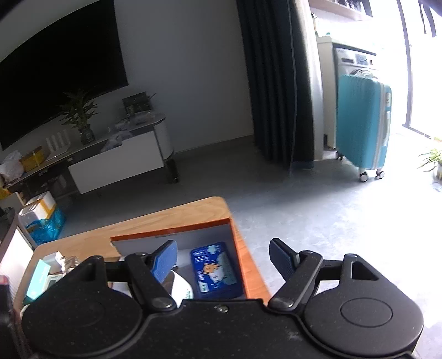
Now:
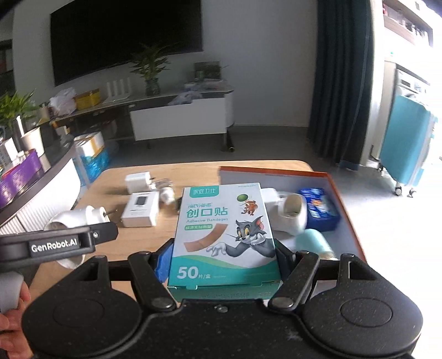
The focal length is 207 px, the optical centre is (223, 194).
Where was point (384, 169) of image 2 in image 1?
[344, 157]
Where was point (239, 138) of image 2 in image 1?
[185, 164]
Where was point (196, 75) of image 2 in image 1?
[127, 111]
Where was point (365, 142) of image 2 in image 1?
[314, 136]
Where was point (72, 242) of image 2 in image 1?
out of view
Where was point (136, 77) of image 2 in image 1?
[70, 127]
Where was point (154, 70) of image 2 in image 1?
[84, 117]
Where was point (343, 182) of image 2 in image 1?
[300, 185]
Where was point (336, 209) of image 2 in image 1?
[234, 273]
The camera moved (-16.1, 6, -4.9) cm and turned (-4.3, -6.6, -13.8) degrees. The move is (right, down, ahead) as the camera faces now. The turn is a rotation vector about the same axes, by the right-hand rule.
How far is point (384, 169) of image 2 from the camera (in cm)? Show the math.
In image 1: (344, 157)
Lens distortion: too large to triangulate
Depth by eye ~ 116.2 cm
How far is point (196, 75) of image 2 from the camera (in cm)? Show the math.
In image 1: (127, 111)
Lens distortion: too large to triangulate
Depth by eye ~ 125.3 cm
